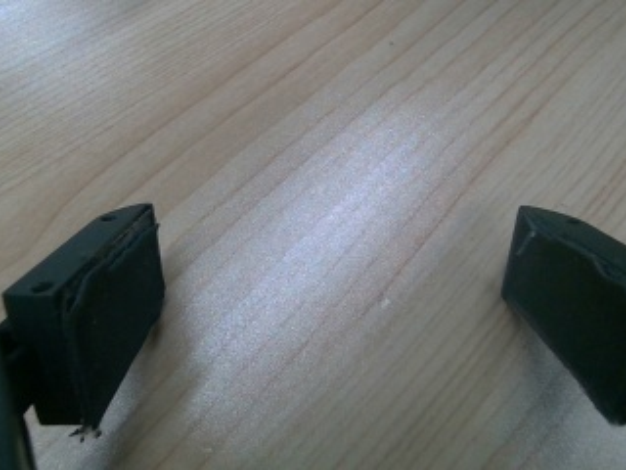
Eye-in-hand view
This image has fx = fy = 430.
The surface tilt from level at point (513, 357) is 0 deg.
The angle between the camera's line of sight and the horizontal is 66 deg.
